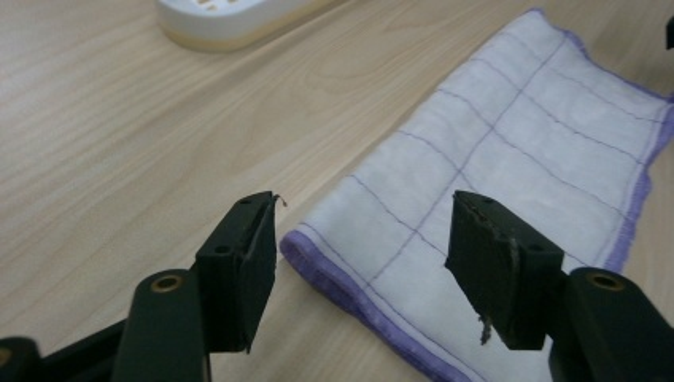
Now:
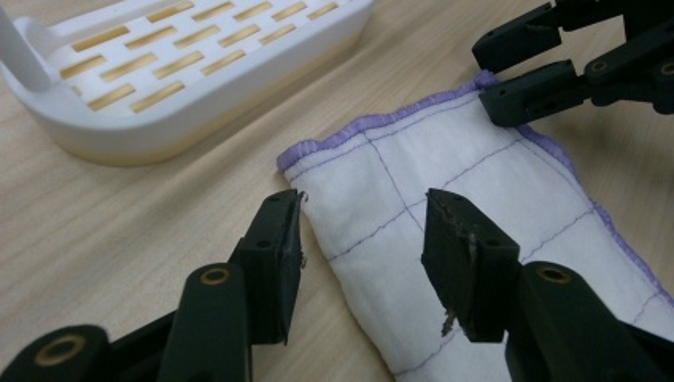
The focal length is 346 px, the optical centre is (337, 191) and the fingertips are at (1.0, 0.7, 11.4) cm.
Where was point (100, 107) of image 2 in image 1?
[205, 2]
